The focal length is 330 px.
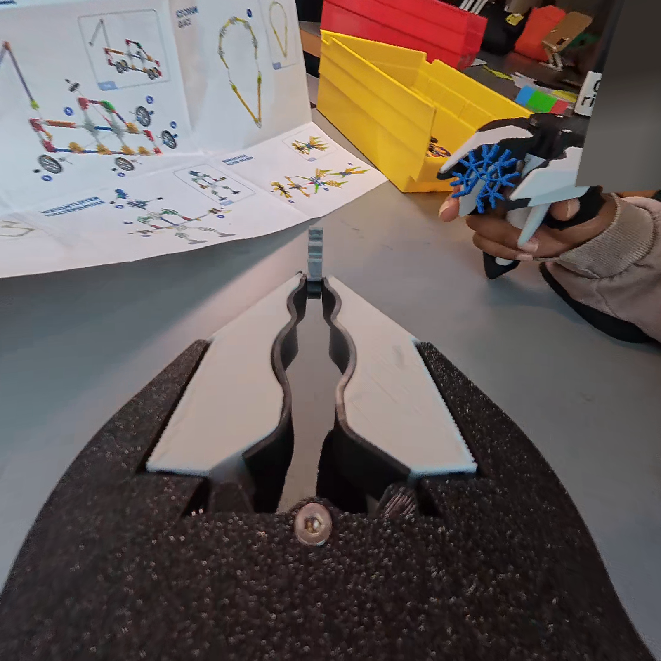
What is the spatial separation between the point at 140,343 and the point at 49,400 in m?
0.05

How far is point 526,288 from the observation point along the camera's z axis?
0.36 metres

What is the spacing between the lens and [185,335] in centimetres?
21.5

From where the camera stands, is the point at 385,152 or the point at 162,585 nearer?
the point at 162,585

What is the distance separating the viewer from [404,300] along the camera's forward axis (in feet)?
0.97

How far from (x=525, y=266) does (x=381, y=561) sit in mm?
419

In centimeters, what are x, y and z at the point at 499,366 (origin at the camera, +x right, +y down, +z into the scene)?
(13.6, 2.8, 27.3)

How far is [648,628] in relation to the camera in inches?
7.14

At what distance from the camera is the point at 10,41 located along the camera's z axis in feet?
0.70

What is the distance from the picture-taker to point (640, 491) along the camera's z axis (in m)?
0.23

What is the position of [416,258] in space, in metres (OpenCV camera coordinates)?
(0.089, -0.074, 0.339)

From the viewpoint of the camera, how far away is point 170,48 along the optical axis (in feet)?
0.95

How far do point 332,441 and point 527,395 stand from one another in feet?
0.53

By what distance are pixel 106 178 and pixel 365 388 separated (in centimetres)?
33.3

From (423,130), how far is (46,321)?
39.0cm

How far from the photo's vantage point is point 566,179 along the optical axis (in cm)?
19.2

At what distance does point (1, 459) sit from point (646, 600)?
13.03 inches

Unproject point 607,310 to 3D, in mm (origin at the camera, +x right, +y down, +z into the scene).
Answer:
(278, -21, 343)

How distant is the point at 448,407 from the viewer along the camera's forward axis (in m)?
0.08

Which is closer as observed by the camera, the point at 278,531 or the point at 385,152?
the point at 278,531
